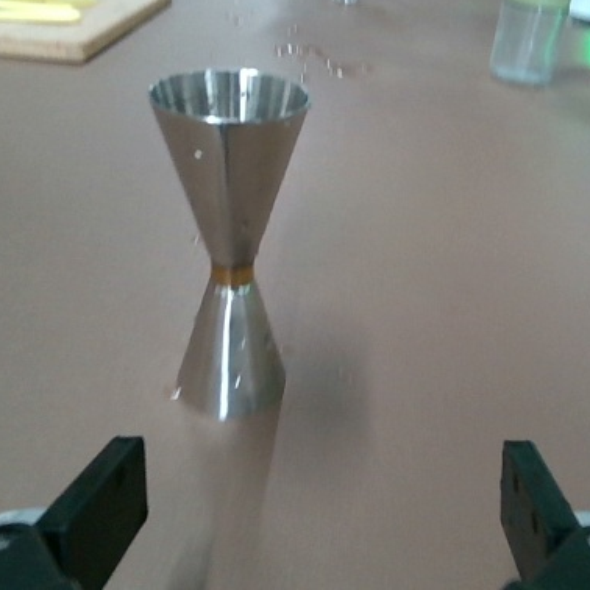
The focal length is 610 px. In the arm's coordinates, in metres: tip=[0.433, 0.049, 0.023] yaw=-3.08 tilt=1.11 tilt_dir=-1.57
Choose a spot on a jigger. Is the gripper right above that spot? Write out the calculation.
Jigger: pixel (228, 122)
Spot straight below the gripper: (319, 526)
Offset right in the picture ≈ -0.033 m
Offset up in the picture ≈ 0.040 m
Picture right, in the arm's axes = (cos(yaw), sin(yaw)) = (cos(-3.08), sin(-3.08)) = (-0.998, -0.062)
Picture up, in the arm's axes = (-sin(yaw), cos(yaw)) = (0.062, -0.998)
Move = offset right × picture right + offset up × picture up = -0.033 × (-0.998, -0.062) + 0.040 × (0.062, -0.998) = (0.035, -0.038) m
Goal = tip + move = (0.433, 0.049) + (0.035, -0.038) = (0.468, 0.011) m
Length of the move = √(0.035² + (-0.038)²) = 0.052 m
Lined up (within 0.02 m)? 0.052 ≥ 0.02, so no
